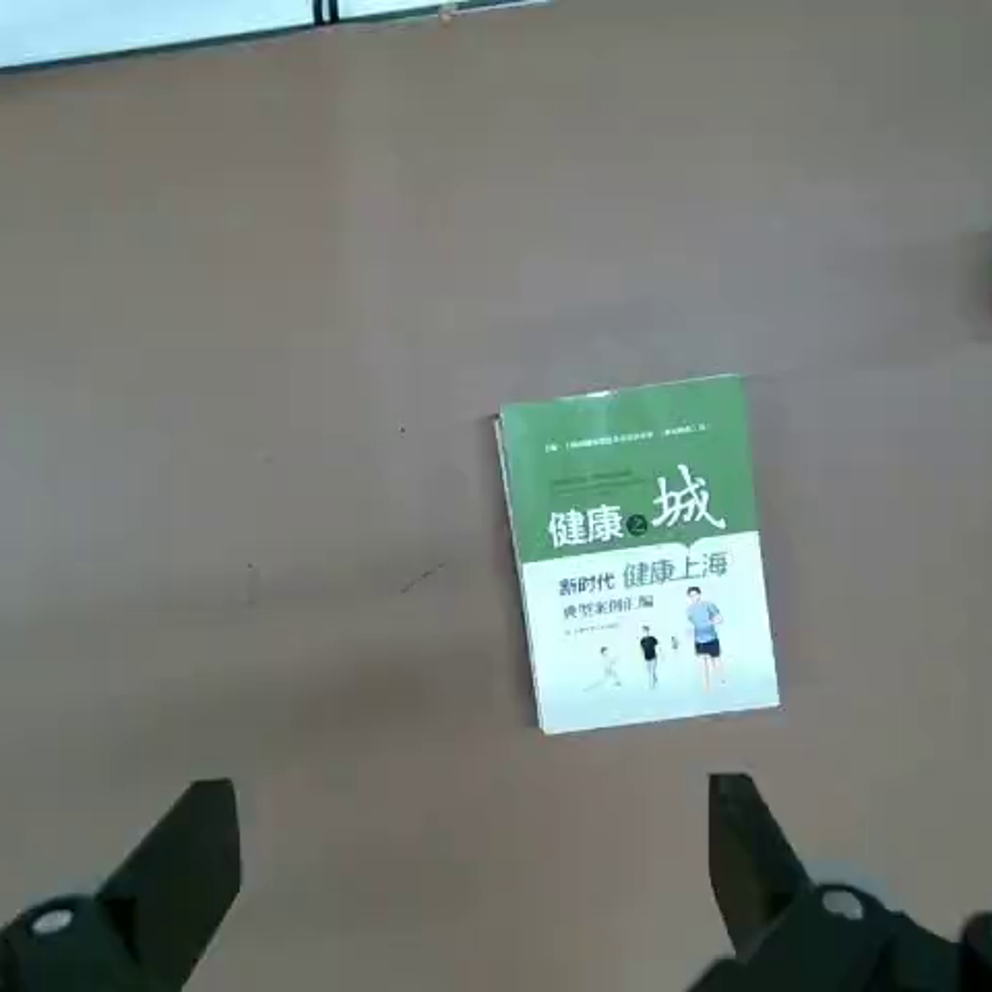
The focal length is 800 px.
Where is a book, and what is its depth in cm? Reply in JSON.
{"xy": [629, 486], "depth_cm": 57.1}
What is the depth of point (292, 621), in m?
0.61
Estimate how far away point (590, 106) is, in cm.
60.0
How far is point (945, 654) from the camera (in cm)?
62.4
